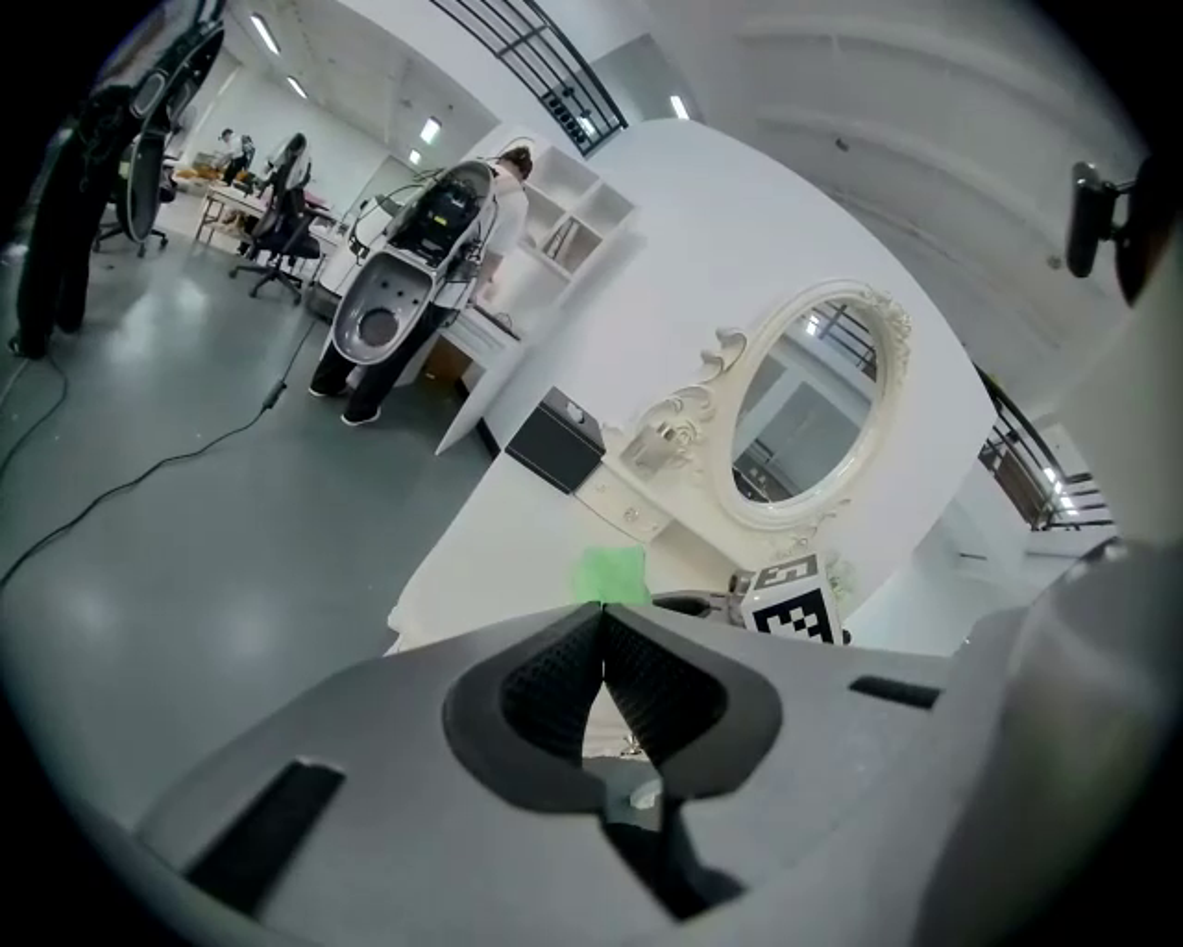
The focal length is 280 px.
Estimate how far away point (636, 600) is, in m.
0.250
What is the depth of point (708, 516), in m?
0.625
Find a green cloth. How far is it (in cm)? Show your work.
Pixel: (610, 578)
Opposite edges: (575, 575), (644, 575)
Size in the image = 644 - 575 = 69 px
Physical size: about 7.0 cm
Depth = focal length * physical size / size in the image = 280 * 7.0 / 69 = 28.4 cm
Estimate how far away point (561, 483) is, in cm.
43.0
